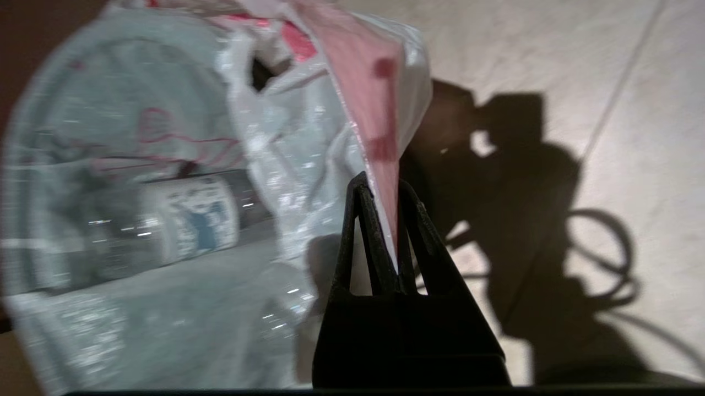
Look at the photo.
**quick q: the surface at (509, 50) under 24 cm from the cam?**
no

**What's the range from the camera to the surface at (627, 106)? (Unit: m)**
Maybe 0.303 m.

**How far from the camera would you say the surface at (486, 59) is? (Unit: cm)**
34.7 cm.

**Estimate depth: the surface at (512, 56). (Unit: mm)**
Around 337 mm.

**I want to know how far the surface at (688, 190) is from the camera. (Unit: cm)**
About 29.0 cm.

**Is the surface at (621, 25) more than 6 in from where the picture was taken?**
yes

